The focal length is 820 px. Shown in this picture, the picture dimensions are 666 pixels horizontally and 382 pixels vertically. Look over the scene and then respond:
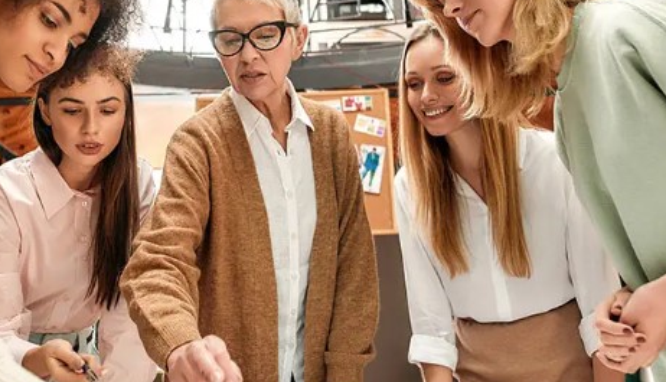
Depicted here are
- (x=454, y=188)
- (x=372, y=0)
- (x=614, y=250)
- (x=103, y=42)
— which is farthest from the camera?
(x=372, y=0)

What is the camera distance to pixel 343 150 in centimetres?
188

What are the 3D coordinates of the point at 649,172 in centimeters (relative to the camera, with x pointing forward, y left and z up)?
(125, -47, 3)

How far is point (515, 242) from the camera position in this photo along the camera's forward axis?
6.08 ft

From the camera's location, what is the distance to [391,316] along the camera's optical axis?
3175 millimetres

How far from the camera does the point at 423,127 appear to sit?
1994 millimetres

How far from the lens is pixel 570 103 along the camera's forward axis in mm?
1417

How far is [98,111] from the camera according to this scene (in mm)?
1926

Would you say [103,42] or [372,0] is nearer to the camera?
[103,42]

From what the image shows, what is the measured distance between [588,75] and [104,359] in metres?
1.30

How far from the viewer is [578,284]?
1.84 m

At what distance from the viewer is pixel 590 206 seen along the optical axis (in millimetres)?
1400

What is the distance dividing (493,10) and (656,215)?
47 centimetres

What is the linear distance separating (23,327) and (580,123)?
1241 millimetres

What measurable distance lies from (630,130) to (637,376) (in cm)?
227

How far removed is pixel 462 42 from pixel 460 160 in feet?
1.29

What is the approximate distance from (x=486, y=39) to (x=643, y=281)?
508 millimetres

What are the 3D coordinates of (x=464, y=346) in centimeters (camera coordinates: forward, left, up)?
(193, -31, -36)

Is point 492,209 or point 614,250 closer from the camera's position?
point 614,250

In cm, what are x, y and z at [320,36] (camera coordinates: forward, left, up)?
(732, 11, 136)

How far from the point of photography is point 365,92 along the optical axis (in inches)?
147

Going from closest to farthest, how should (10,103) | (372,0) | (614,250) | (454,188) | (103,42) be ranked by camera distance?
1. (614,250)
2. (103,42)
3. (454,188)
4. (10,103)
5. (372,0)

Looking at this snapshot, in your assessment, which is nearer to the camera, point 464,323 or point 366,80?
point 464,323
